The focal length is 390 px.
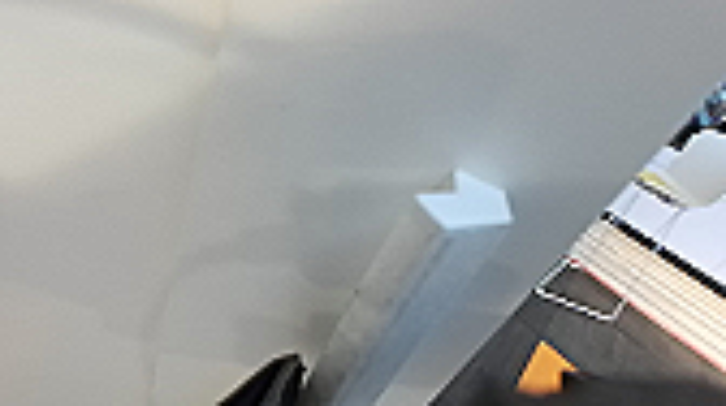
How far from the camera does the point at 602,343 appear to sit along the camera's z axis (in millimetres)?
2035

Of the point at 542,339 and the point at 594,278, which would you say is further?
the point at 594,278

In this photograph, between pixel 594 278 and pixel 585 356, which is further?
pixel 594 278

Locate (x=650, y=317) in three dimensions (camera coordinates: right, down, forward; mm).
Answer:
(1917, 683, 2521)

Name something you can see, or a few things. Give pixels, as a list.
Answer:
- small white vertical handle (464, 205)

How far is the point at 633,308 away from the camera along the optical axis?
2510mm

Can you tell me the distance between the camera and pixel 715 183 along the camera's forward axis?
1.672 m

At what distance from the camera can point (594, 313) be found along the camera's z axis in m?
2.242

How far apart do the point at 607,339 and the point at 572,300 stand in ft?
0.857

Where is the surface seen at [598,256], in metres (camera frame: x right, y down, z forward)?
(1.750, 0.318, 2.804)

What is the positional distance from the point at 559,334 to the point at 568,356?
0.443 feet

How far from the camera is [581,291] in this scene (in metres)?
2.400

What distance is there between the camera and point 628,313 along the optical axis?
2.430 meters

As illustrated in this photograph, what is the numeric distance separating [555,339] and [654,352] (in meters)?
0.818

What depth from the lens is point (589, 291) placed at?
244.5 cm

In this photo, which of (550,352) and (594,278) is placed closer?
(550,352)

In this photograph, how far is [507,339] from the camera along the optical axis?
173.9cm

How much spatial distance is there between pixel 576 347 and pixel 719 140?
112.1cm
